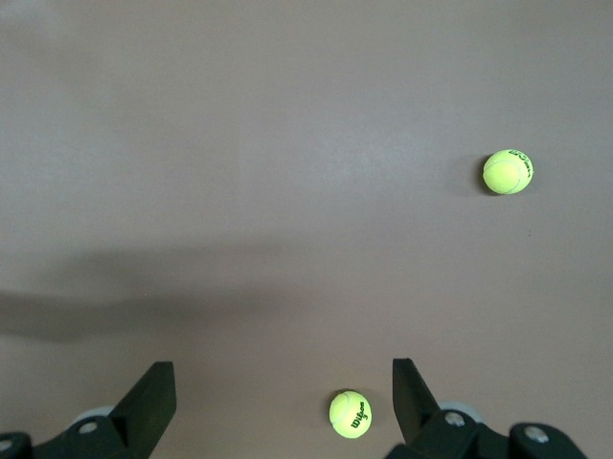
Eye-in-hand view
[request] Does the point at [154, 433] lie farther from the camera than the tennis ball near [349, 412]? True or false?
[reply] false
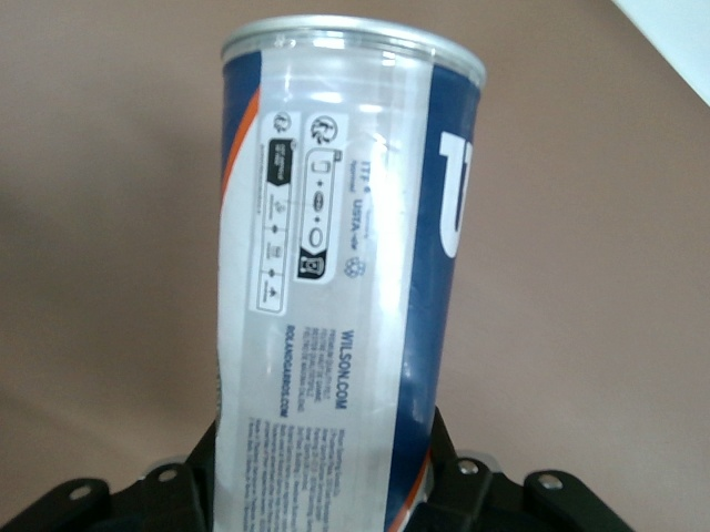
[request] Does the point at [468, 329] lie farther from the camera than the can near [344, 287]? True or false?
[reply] true
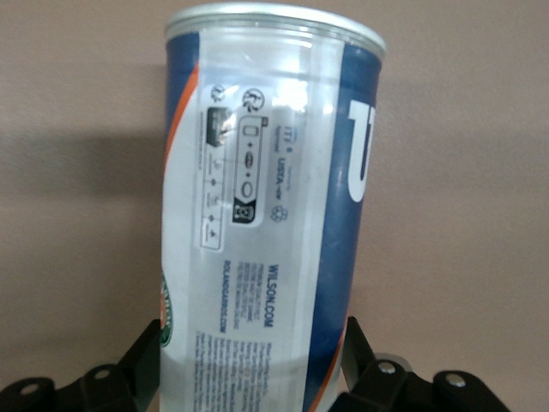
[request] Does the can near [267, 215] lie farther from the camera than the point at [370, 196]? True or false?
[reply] false
